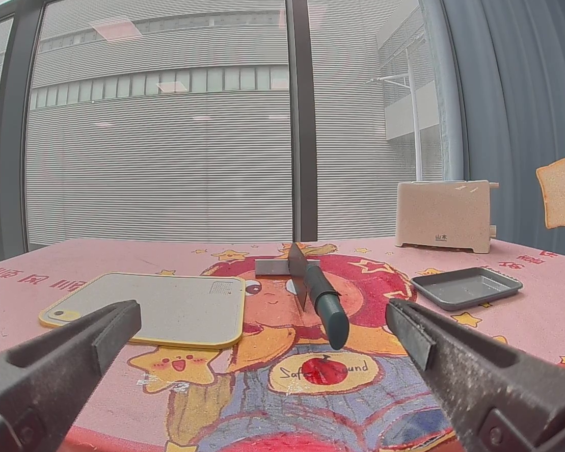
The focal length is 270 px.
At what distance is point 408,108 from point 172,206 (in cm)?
113.7

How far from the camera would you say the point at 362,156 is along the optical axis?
1.079 meters

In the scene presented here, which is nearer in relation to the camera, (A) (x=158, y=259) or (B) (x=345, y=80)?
(A) (x=158, y=259)

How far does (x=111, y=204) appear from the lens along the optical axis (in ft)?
3.419

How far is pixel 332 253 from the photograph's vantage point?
0.608 meters

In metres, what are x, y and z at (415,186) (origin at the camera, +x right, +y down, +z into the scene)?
(0.318, -0.085, 0.592)

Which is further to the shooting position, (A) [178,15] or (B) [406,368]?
(A) [178,15]

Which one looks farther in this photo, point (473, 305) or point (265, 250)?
point (265, 250)

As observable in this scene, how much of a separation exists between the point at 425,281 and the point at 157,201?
1027 millimetres

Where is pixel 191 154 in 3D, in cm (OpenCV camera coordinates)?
(-38.1, -29.7, 103.9)

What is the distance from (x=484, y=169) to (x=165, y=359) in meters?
1.099

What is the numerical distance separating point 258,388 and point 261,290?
8.06 inches

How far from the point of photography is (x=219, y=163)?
1.057 meters

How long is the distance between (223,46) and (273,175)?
2.036ft

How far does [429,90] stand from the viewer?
1039mm

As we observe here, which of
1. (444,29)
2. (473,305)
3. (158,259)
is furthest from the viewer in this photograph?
(444,29)

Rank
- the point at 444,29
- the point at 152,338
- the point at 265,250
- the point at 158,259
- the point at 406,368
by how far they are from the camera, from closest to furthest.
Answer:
the point at 406,368 < the point at 152,338 < the point at 158,259 < the point at 265,250 < the point at 444,29

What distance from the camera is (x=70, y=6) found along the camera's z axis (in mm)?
823

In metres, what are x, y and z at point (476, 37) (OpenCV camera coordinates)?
(0.747, -0.647, 0.703)

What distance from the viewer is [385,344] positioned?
262mm

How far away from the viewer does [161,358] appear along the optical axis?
22.9 centimetres

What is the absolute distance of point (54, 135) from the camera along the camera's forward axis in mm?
956

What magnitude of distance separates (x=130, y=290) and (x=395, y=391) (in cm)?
35.8
